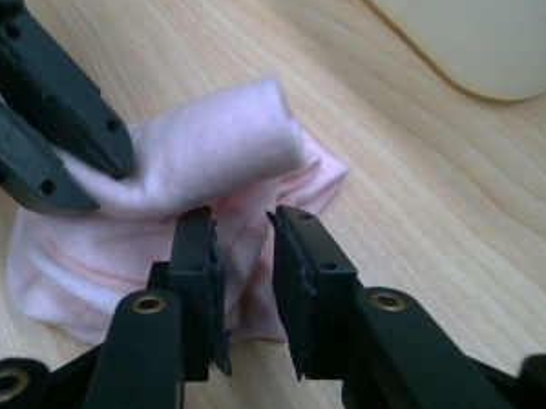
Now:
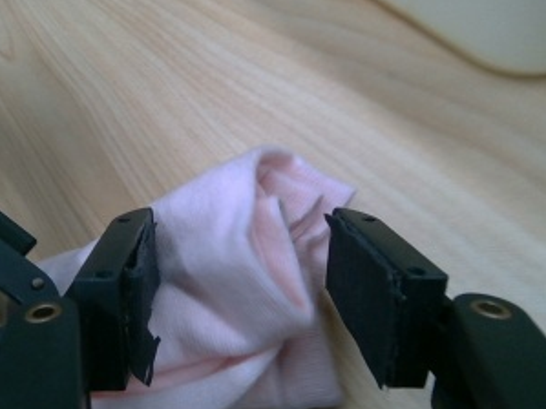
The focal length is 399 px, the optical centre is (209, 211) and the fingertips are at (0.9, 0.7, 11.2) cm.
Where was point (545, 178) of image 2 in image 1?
[489, 186]
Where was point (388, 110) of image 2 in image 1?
[369, 105]
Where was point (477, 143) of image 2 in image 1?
[439, 147]
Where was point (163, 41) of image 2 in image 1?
out of view
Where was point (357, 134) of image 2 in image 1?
[340, 121]
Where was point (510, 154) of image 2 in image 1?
[465, 161]
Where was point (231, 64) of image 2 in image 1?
[233, 35]
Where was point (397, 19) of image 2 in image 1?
[387, 26]
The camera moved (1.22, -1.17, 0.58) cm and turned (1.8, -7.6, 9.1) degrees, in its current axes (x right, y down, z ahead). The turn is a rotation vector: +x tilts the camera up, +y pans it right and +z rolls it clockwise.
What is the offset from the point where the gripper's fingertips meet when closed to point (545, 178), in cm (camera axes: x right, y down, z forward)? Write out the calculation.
Match in image 1: (489, 186)
Lens distortion: small
With the camera's turn undone = (489, 186) rotated by (-1.8, 7.6, -9.1) degrees = (568, 143)
Parallax in y = 143 − 178 = -35 px
Pixels from centre = 143 − 211 = -68 px
Depth = (focal length × move down − pixels from centre × move ahead) ÷ parallax = (399 × (-1.17) − (-68) × 0.58) ÷ (-35) = (-466.83 − (-39.44)) ÷ (-35) = -427.39 ÷ (-35) = 12.2 cm
Right of the camera = (x − centre x) × depth ÷ focal length = (545 − 209) × 12.2 ÷ 399 = 10.3 cm
Down from the camera = (y − centre y) × depth ÷ focal length = (178 − 211) × 12.2 ÷ 399 = -1.0 cm
From the fingertips = (right, down, depth) − fingertips = (10.3, -1.0, 12.2) − (0.9, 0.7, 11.2) = (9.4, -1.7, 1.0) cm
Is that point where the fingertips would close? no
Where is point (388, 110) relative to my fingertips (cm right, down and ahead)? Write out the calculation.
Match in image 1: (369, 105)
Lens distortion: small
With the camera's turn undone = (369, 105) rotated by (-1.8, 7.6, -9.1) degrees = (413, 83)
Parallax in y = 83 − 110 = -27 px
Pixels from centre = 83 − 211 = -128 px
Depth = (focal length × move down − pixels from centre × move ahead) ÷ parallax = (399 × (-1.17) − (-128) × 0.58) ÷ (-27) = (-466.83 − (-74.24)) ÷ (-27) = -392.59 ÷ (-27) = 14.5 cm
Right of the camera = (x − centre x) × depth ÷ focal length = (388 − 209) × 14.5 ÷ 399 = 6.5 cm
Down from the camera = (y − centre y) × depth ÷ focal length = (110 − 211) × 14.5 ÷ 399 = -3.7 cm
From the fingertips = (right, down, depth) − fingertips = (6.5, -3.7, 14.5) − (0.9, 0.7, 11.2) = (5.6, -4.4, 3.3) cm
Is that point where the fingertips would close? no
